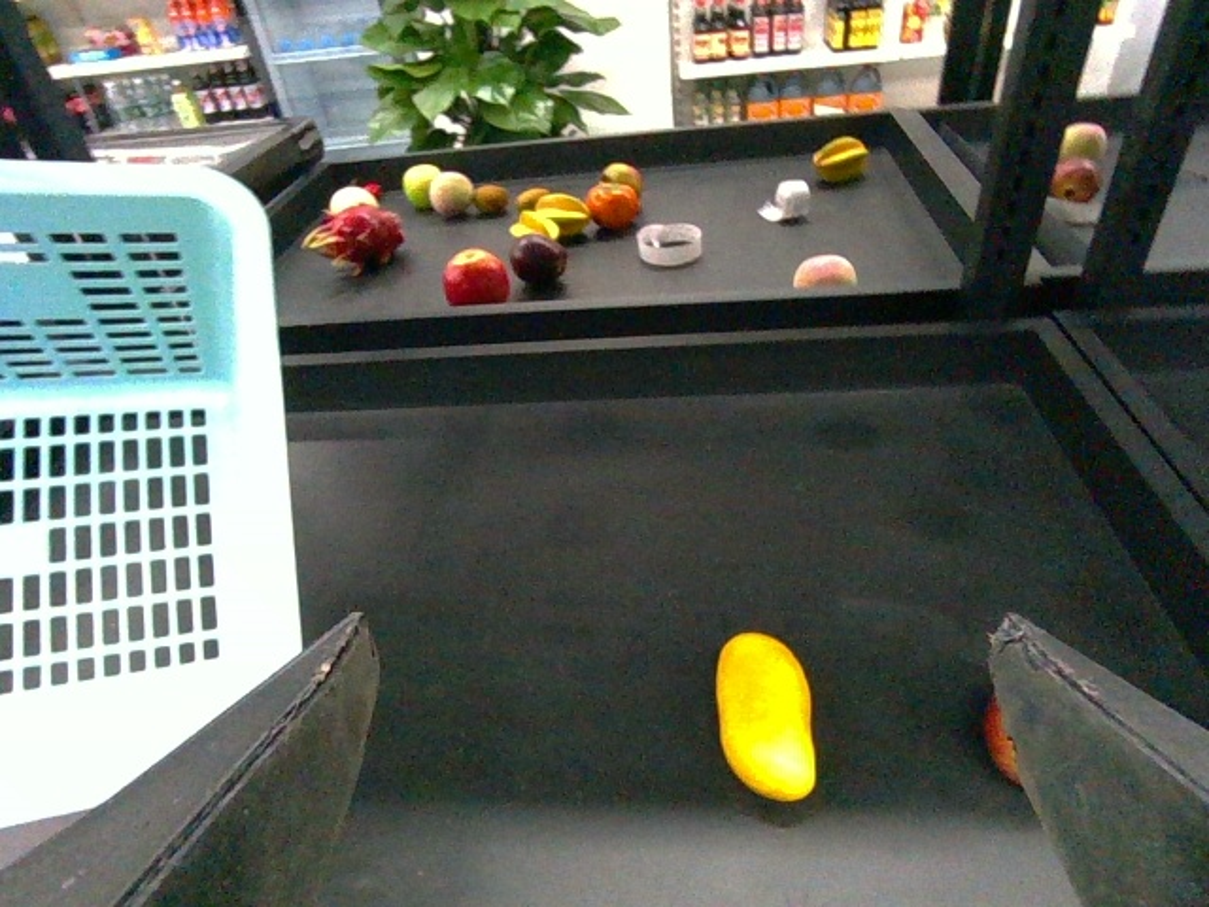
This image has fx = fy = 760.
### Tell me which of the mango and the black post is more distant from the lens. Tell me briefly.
The black post lies farther out.

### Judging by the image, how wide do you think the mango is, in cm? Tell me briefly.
I'd say 6.2 cm.

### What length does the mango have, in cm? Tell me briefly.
About 11.8 cm, I think.

